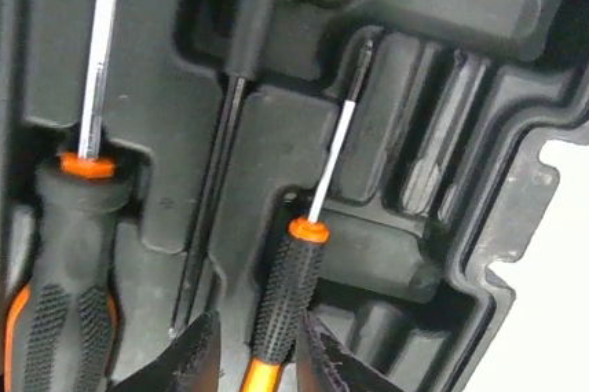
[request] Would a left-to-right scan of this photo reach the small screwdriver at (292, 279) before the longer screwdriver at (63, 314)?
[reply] No.
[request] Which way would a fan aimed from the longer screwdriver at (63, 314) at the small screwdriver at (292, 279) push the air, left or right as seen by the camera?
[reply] Right.
